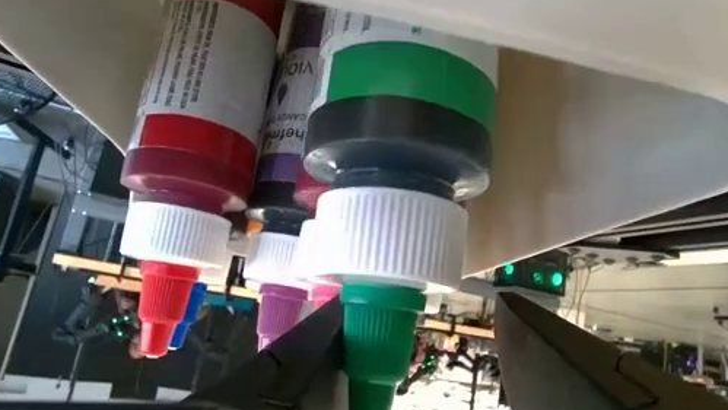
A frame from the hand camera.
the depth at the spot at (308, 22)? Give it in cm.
13.7
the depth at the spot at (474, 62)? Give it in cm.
8.7
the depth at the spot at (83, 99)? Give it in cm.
14.3
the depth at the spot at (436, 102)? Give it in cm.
8.2
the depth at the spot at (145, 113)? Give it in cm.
12.8
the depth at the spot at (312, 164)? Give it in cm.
9.3
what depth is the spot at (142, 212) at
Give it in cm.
12.4
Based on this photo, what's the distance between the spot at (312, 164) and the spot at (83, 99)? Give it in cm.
9.1
